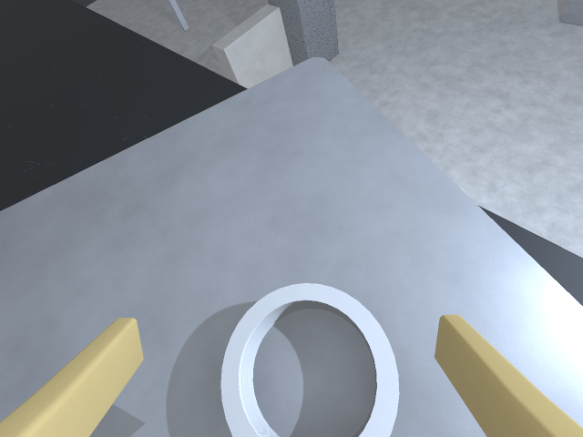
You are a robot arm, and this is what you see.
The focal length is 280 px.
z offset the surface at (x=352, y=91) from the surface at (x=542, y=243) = 10.9 cm
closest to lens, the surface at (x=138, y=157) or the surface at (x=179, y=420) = the surface at (x=179, y=420)
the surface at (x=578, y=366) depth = 14.7 cm
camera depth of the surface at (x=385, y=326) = 17.7 cm
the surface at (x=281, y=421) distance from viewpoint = 16.4 cm
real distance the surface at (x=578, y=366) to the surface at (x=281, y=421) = 16.2 cm
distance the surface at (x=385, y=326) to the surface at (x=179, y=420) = 14.2 cm
